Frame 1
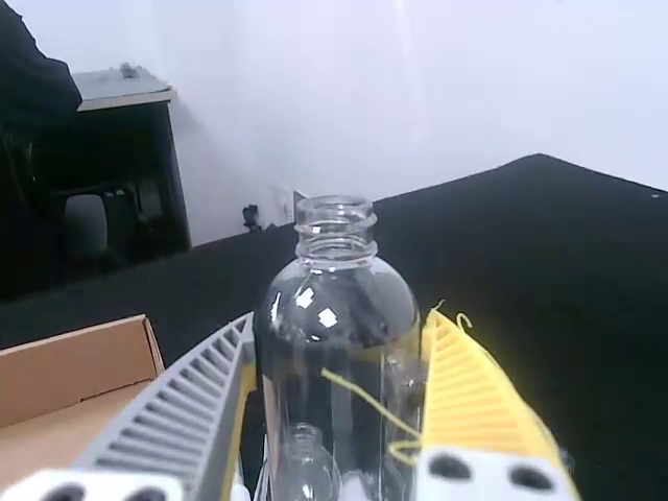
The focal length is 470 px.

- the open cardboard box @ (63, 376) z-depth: 29.8cm.
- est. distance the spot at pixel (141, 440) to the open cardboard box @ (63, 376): 25.5cm.
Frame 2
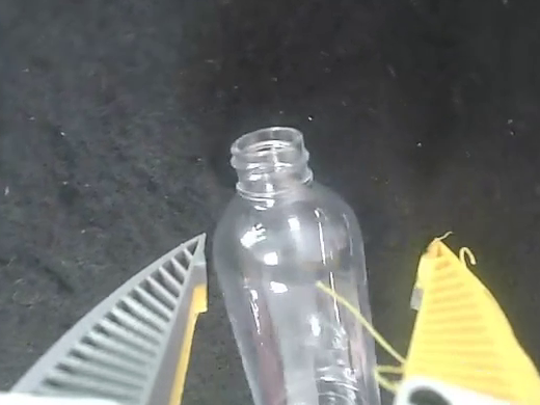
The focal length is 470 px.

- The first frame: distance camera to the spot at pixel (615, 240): 54.2cm.
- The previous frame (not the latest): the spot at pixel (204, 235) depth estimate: 156.8cm.
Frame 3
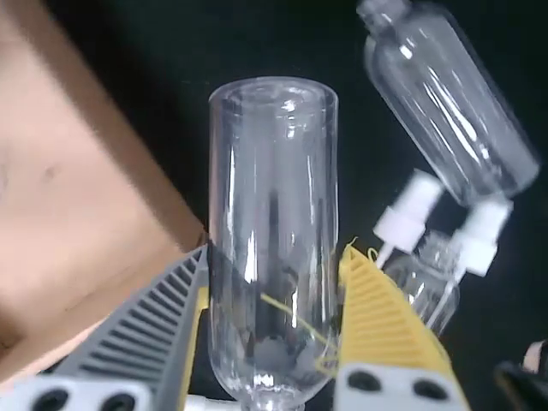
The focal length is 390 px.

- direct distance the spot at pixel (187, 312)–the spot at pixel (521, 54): 21.2cm.
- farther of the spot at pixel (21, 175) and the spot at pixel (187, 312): The spot at pixel (21, 175).
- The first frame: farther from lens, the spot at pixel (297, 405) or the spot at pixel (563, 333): The spot at pixel (563, 333).
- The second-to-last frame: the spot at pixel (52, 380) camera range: 8.1cm.
